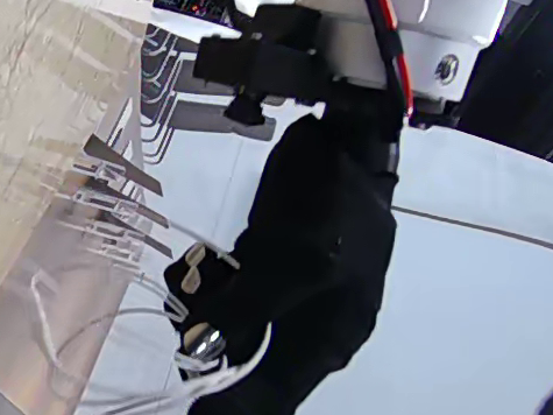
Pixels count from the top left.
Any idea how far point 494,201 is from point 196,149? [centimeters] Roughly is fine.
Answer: 57
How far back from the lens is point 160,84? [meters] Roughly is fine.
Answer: 1.25
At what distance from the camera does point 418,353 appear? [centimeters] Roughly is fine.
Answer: 97
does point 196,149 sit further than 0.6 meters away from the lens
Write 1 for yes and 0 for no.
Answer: 1
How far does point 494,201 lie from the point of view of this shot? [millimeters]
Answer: 1353
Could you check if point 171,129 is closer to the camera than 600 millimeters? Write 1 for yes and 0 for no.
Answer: 0
